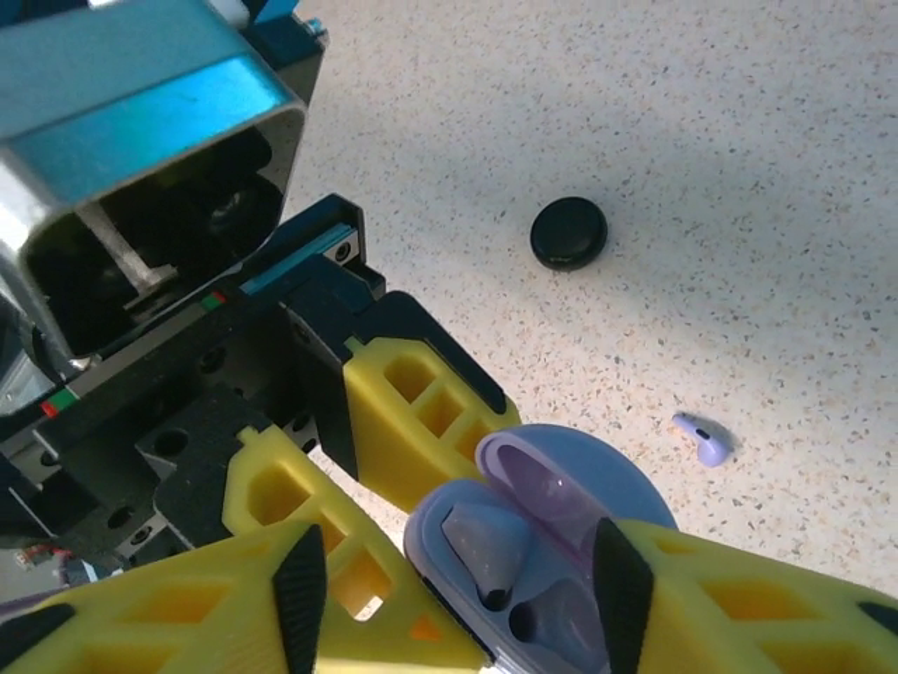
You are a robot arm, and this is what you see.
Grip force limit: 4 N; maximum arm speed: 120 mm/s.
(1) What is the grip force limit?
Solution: 4 N
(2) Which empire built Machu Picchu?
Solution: The Inca Empire
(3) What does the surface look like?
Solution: Pale and speckled, like terrazzo
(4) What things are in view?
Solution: A robot arm with yellow gripper fingers, an open purple earbud case, a loose purple earbud and a round black object on a speckled surface.
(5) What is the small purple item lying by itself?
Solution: A wireless earbud
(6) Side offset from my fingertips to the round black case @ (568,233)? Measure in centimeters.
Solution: 7.1 to the right
